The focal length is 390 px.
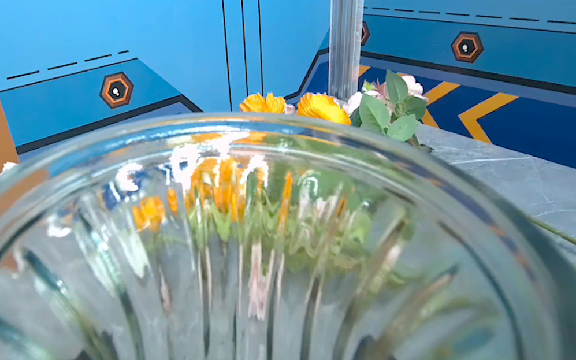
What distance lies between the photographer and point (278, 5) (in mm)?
636

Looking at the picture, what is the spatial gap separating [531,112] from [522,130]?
0.029m

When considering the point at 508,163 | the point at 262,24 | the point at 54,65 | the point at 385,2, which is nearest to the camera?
the point at 54,65

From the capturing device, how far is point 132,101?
503mm

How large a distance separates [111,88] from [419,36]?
0.507 meters

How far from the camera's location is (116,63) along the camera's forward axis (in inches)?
18.49

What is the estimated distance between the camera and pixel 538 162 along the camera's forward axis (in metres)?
0.549

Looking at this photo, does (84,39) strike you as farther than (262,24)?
No

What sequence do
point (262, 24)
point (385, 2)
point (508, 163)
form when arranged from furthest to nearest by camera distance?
point (385, 2)
point (262, 24)
point (508, 163)

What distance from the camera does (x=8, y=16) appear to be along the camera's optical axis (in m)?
0.365

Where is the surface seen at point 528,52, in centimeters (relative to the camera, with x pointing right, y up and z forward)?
(33.0, 17.1, 58.4)

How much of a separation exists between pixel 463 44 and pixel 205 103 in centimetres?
41.4

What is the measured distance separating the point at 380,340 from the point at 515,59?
600 millimetres

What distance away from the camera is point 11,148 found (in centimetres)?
41.3

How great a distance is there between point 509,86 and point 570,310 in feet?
2.037

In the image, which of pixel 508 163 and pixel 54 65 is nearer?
pixel 54 65

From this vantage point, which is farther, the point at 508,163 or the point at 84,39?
the point at 508,163

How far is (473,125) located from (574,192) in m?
0.207

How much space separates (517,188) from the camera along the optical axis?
50.0 cm

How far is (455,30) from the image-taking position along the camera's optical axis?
635 millimetres

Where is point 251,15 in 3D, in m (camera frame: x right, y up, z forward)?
(-0.062, 0.249, 0.603)

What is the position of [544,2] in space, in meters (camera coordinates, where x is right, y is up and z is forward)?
(0.334, 0.223, 0.549)

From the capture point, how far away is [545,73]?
58.1 centimetres
